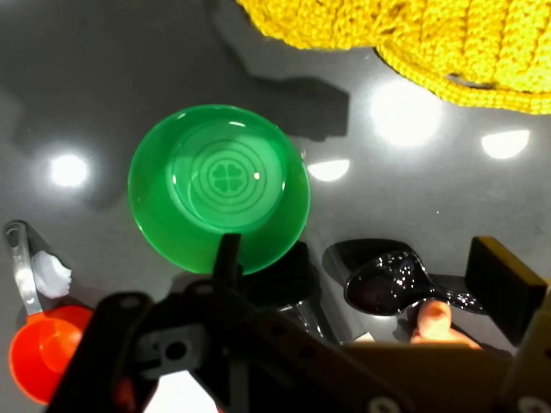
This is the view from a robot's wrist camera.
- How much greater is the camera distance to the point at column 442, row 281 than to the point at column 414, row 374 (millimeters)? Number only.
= 246
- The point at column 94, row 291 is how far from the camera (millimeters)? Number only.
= 362
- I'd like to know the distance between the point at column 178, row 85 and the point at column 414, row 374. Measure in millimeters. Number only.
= 264
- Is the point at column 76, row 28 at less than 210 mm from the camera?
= No
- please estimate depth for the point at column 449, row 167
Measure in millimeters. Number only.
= 311
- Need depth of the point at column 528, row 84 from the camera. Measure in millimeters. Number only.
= 270
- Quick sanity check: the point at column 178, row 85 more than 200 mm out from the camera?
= Yes
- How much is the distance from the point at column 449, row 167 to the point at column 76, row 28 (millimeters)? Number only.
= 281
